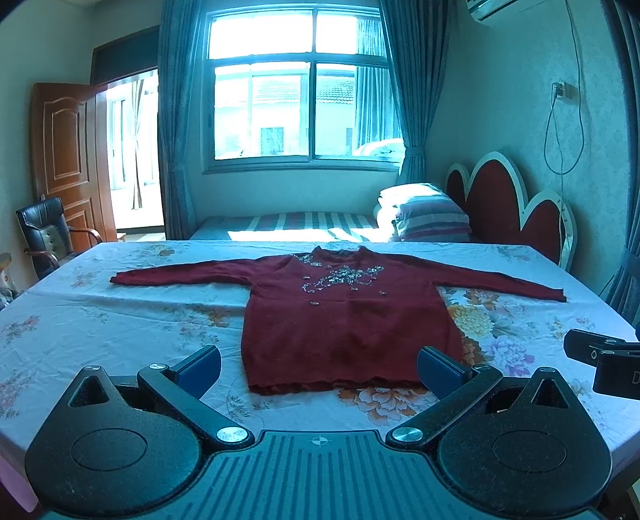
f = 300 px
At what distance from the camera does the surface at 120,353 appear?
The camera is separated from the surface at 120,353 by 39.5 centimeters.
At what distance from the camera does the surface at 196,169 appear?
The camera is separated from the surface at 196,169 by 224.4 centimeters.
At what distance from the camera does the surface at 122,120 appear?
The camera is separated from the surface at 122,120 by 297.8 centimeters.
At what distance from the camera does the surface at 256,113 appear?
The camera is separated from the surface at 256,113 by 226.8 centimeters.
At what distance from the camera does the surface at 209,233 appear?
The camera is separated from the surface at 209,233 by 191.9 centimeters.
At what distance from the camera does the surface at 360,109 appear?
The camera is separated from the surface at 360,109 by 226.2 centimeters.
